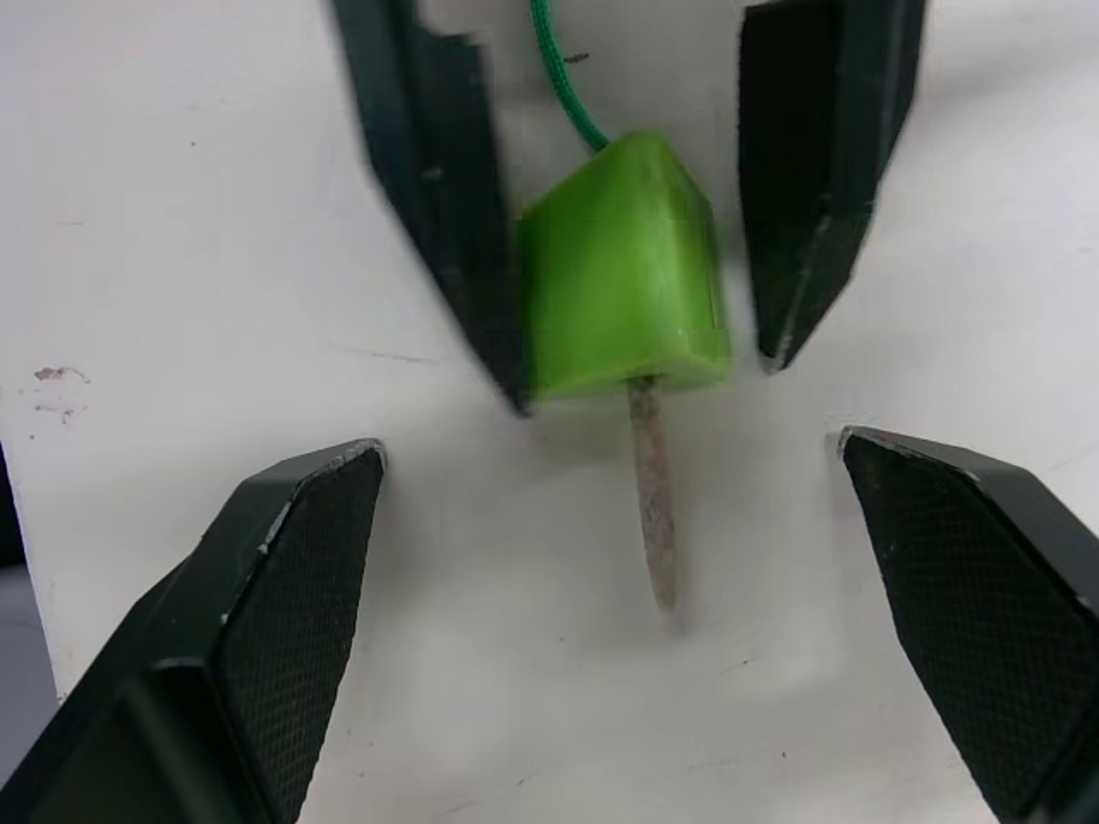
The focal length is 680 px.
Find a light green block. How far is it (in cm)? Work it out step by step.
Position in the image: (620, 248)
Edges: (611, 146), (633, 376)
Apparent size = √((633 − 611)² + (376 − 146)²) = 231 px
True size ≈ 3.0 cm
Distance from the camera = focal length × true size ÷ apparent size = 680 × 3.0 ÷ 231 = 8.8 cm
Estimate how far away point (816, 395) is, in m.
0.106
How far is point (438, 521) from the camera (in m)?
0.105
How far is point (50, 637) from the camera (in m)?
0.104
